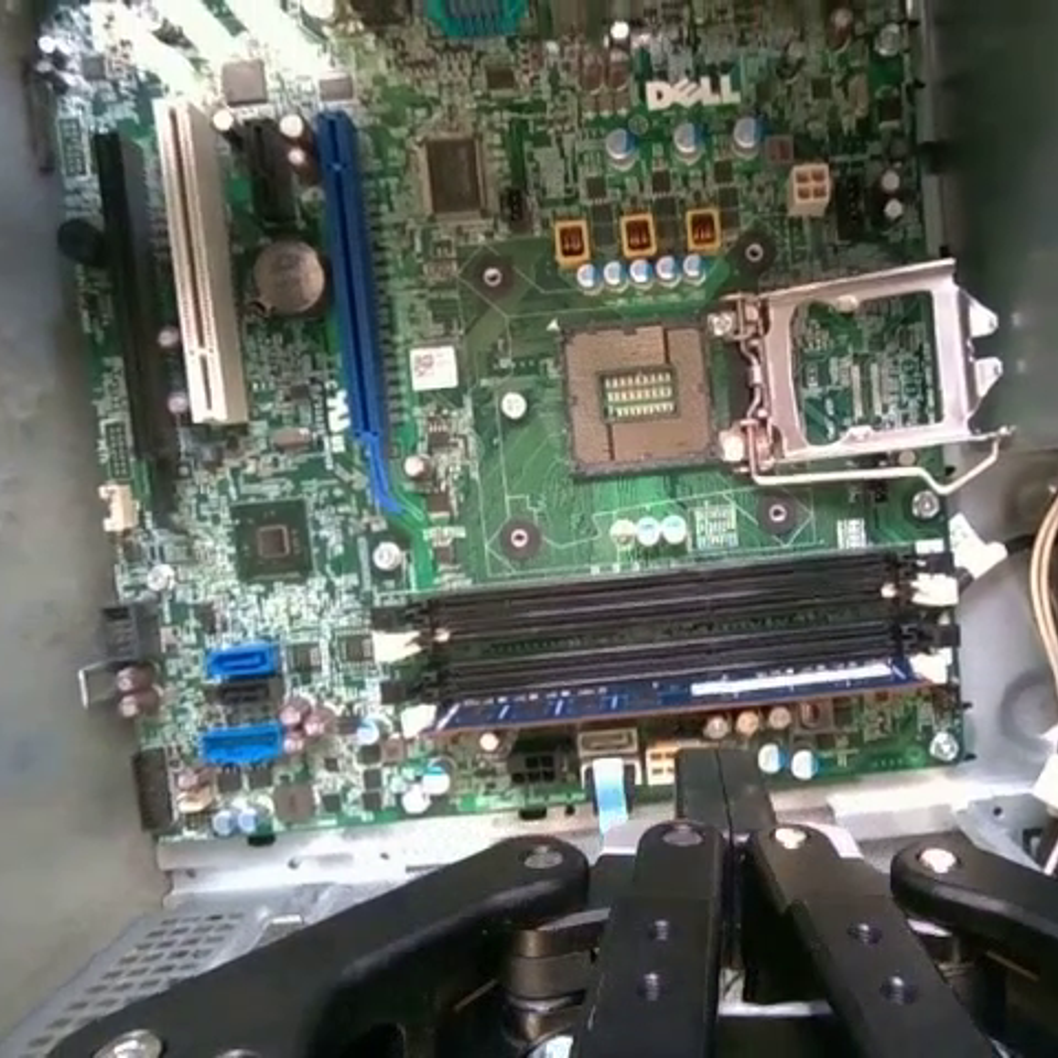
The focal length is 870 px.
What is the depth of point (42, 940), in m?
0.215
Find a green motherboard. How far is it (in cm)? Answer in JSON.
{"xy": [411, 254], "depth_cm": 24.7}
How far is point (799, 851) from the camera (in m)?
0.112
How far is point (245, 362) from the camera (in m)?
0.248
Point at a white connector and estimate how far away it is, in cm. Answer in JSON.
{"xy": [199, 236], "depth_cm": 23.3}
